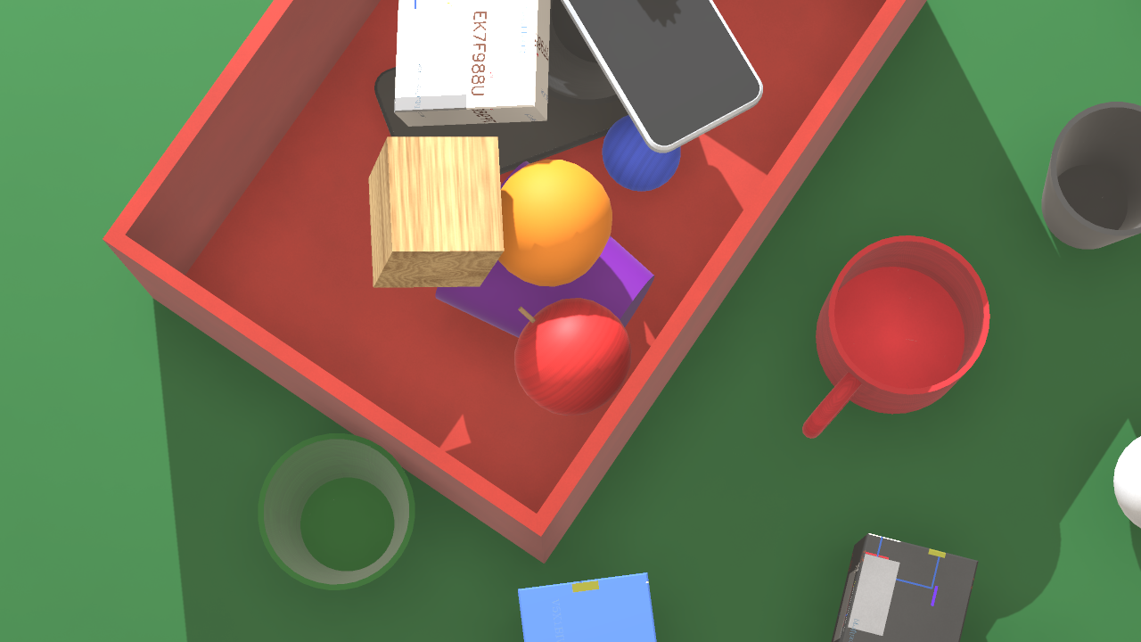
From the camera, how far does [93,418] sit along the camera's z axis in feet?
5.072

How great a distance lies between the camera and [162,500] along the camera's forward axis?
1539 mm

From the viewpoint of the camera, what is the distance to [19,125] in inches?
61.91

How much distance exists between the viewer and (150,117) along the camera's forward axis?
157.3 centimetres

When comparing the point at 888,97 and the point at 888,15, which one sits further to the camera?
the point at 888,97

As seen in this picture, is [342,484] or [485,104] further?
[342,484]

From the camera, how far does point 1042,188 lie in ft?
5.140

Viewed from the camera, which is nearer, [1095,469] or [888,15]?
[888,15]

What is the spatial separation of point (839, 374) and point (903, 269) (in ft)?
0.268

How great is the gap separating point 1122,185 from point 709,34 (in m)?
0.265

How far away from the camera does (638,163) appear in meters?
1.525

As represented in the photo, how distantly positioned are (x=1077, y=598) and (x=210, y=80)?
554mm

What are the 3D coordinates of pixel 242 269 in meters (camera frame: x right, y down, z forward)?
(-0.180, -0.028, 1.556)

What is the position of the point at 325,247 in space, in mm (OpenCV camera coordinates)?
(-135, -40, 1558)

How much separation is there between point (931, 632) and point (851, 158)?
27.8 cm

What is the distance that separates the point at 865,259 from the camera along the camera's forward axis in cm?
150.1

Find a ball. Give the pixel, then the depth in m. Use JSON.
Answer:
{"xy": [636, 159], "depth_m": 1.525}

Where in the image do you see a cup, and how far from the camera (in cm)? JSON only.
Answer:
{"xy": [1095, 177], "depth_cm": 156.4}

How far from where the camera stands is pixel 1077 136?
4.948 feet
